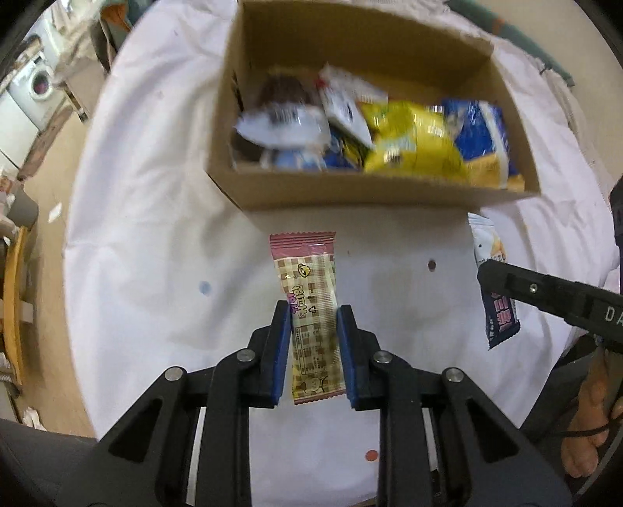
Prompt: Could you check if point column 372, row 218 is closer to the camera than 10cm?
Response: No

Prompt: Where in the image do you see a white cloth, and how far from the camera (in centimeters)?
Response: column 147, row 218, 18.9cm

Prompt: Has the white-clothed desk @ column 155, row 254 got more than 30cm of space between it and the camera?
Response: No

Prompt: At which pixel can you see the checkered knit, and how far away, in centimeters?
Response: I can't find the checkered knit in this picture.

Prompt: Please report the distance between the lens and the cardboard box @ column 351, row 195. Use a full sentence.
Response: From where the picture was taken, the cardboard box @ column 351, row 195 is about 17.7cm away.

